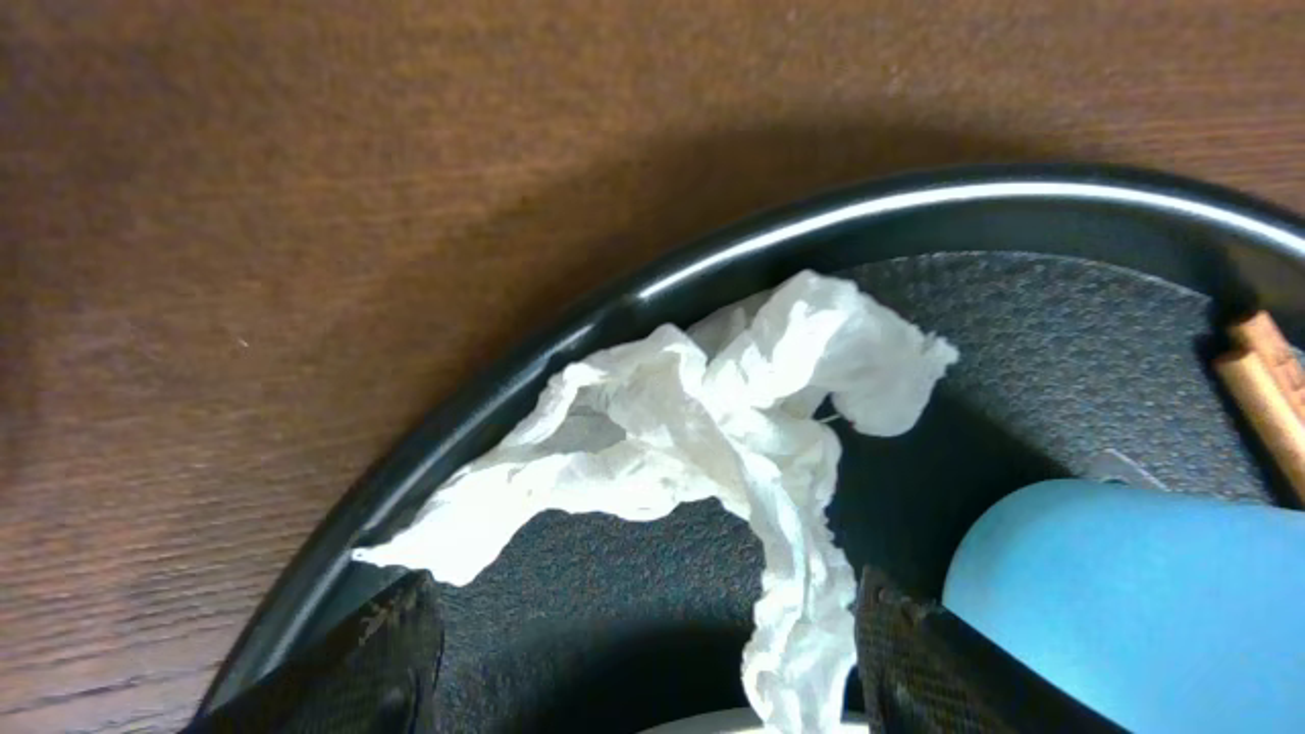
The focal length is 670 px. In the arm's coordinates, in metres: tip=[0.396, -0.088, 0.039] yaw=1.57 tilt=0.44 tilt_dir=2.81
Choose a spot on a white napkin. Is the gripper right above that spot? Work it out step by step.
White napkin: pixel (667, 425)
Where the gripper would land: (616, 516)
Error right in the image ≈ 0.005 m
Error up in the image ≈ 0.023 m
Image right, in the arm's axes = (cos(yaw), sin(yaw)) = (cos(1.57), sin(1.57)) = (0.001, 1.000)
Image up, in the arm's axes = (-sin(yaw), cos(yaw)) = (-1.000, 0.001)
Move = error right × image right + error up × image up = 0.005 × (0.001, 1.000) + 0.023 × (-1.000, 0.001) = (-0.023, 0.005) m
Target = tip + move = (0.396, -0.088) + (-0.023, 0.005) = (0.373, -0.083) m
Distance to move = √((-0.023)² + 0.005²) = 0.024 m
Lined up (within 0.02 m)? 0.024 ≥ 0.02, so no
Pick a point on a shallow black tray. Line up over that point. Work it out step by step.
Shallow black tray: pixel (1075, 266)
Where the gripper would land: (616, 516)
Error right in the image ≈ 0.105 m
Error up in the image ≈ 0.055 m
Image right, in the arm's axes = (cos(yaw), sin(yaw)) = (cos(1.57), sin(1.57)) = (0.001, 1.000)
Image up, in the arm's axes = (-sin(yaw), cos(yaw)) = (-1.000, 0.001)
Move = error right × image right + error up × image up = 0.105 × (0.001, 1.000) + 0.055 × (-1.000, 0.001) = (-0.055, 0.105) m
Target = tip + move = (0.396, -0.088) + (-0.055, 0.105) = (0.341, 0.017) m
Distance to move = √((-0.055)² + 0.105²) = 0.119 m
Lined up already (within 0.02 m)? 0.119 ≥ 0.02, so no
